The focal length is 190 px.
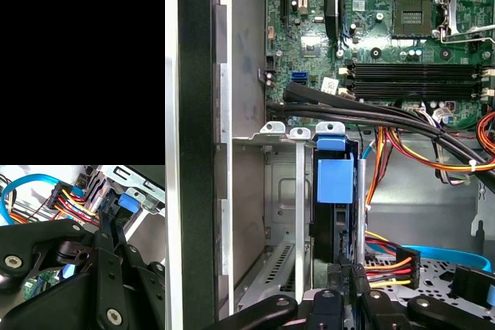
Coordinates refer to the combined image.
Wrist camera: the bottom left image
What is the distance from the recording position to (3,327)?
5.6 cm

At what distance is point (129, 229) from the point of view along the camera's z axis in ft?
0.550

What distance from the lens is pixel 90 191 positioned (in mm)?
217

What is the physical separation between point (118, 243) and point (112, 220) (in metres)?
0.030

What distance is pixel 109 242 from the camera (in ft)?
0.386

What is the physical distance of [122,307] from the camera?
0.229ft

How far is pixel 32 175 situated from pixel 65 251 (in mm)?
92

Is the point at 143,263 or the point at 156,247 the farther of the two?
the point at 156,247

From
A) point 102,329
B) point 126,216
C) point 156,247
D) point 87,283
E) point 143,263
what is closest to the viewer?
point 102,329

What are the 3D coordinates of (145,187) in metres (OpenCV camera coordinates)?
(0.046, -0.044, 0.133)

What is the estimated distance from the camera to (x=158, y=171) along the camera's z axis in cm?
12.4

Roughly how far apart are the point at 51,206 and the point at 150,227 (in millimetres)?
151

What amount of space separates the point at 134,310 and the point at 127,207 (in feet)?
0.302

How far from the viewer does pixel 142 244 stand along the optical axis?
25.6cm

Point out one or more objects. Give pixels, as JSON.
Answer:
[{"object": "blue data cable", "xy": [27, 179]}]

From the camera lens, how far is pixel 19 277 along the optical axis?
0.070 metres

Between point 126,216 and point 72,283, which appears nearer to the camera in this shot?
point 72,283

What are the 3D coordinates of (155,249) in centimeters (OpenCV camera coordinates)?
(8.7, 0.3, 22.0)
